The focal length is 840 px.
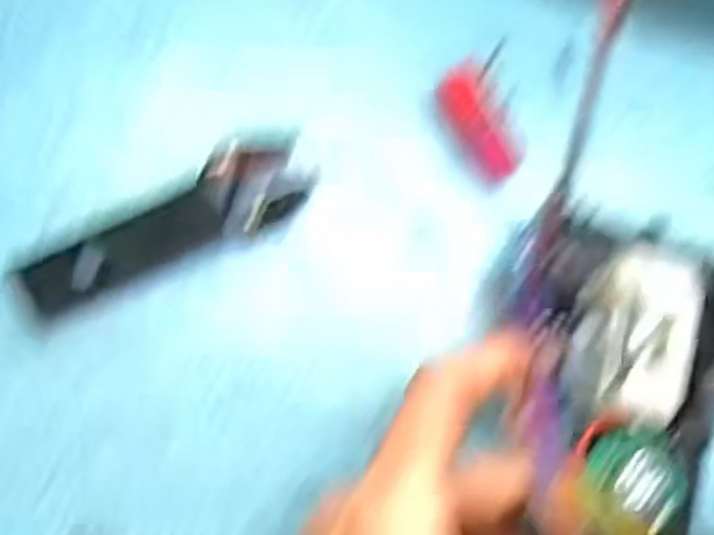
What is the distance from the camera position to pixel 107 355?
0.825 feet

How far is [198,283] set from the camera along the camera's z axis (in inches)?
10.22

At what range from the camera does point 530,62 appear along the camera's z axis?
291 mm

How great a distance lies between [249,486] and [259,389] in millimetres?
29

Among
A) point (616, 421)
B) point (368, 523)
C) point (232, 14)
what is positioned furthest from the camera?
point (232, 14)

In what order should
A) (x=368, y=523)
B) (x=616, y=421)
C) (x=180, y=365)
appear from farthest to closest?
(x=180, y=365) > (x=616, y=421) > (x=368, y=523)

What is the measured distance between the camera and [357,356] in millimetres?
263

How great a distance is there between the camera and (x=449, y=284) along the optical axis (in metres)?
0.27

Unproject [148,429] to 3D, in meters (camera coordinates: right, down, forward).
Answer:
(-0.062, 0.048, 0.250)

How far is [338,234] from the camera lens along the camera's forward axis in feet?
0.88

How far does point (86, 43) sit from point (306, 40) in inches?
2.78

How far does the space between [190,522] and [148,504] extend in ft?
0.04

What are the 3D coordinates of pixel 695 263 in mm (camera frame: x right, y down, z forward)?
(100, -1, 248)

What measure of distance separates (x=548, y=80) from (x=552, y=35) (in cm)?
1.6

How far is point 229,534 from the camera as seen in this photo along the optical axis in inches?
9.64

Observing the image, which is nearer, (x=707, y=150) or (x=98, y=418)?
(x=98, y=418)

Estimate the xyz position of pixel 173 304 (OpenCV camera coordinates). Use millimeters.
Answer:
(-56, 11, 257)

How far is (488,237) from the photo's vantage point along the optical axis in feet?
0.91

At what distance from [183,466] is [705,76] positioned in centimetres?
22.0

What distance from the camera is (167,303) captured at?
25.7cm

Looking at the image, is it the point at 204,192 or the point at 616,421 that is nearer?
the point at 616,421

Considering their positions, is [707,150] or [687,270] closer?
[687,270]
